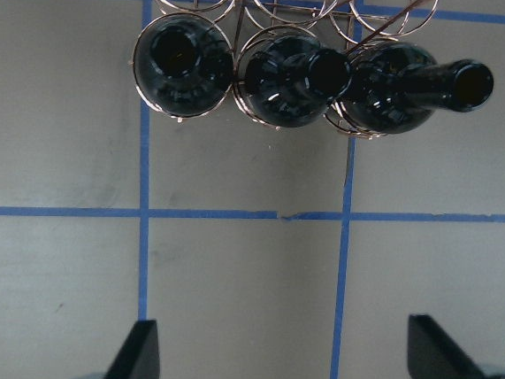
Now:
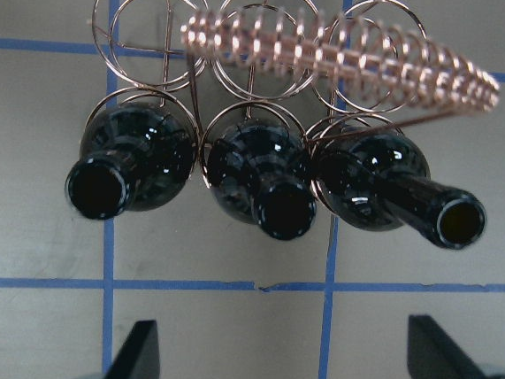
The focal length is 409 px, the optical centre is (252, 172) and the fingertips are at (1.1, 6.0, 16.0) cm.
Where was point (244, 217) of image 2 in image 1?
[280, 119]
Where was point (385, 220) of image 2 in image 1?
[405, 115]
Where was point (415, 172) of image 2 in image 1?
[427, 65]
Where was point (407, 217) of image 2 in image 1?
[426, 98]
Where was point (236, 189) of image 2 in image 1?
[275, 89]
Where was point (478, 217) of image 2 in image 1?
[487, 78]
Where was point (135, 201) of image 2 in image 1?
[182, 103]
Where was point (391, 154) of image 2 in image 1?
[407, 56]
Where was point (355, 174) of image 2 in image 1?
[377, 80]
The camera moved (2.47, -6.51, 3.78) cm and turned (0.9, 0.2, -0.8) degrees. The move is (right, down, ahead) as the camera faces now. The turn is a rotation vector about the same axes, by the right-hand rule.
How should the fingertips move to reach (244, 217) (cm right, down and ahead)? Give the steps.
Same point in image 1: (280, 119)
Lens distortion: small
Without the rotation = (280, 119) rotated by (-0.9, -0.2, 0.8) degrees = (279, 126)
Parallax in y = 126 − 217 = -91 px
Pixels from centre = 126 − 172 = -46 px
Depth = (focal length × move down − pixels from centre × move ahead) / parallax = (409 × (-6.51) − (-46) × 3.78) / (-91) = (-2662.59 − (-173.88)) / (-91) = -2488.71 / (-91) = 27.3 cm
Right of the camera = (x − centre x) × depth / focal length = (244 − 252) × 27.3 / 409 = -0.5 cm
Down from the camera = (y − centre y) × depth / focal length = (217 − 172) × 27.3 / 409 = 3.0 cm
From the fingertips = (right, down, depth) − fingertips = (-0.5, 3.0, 27.3) − (1.1, 6.0, 16.0) = (-1.6, -3.0, 11.3) cm
Would the fingertips close on that exact spot? no
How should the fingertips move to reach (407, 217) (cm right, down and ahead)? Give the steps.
Same point in image 1: (426, 98)
Lens distortion: small
Without the rotation = (426, 98) rotated by (-0.9, -0.2, 0.8) degrees = (425, 107)
Parallax in y = 107 − 217 = -110 px
Pixels from centre = 107 − 172 = -65 px
Depth = (focal length × move down − pixels from centre × move ahead) / parallax = (409 × (-6.51) − (-65) × 3.78) / (-110) = (-2662.59 − (-245.7)) / (-110) = -2416.89 / (-110) = 22.0 cm
Right of the camera = (x − centre x) × depth / focal length = (407 − 252) × 22.0 / 409 = 8.3 cm
Down from the camera = (y − centre y) × depth / focal length = (217 − 172) × 22.0 / 409 = 2.4 cm
From the fingertips = (right, down, depth) − fingertips = (8.3, 2.4, 22.0) − (1.1, 6.0, 16.0) = (7.2, -3.6, 6.0) cm
Would the fingertips close on that exact spot? no
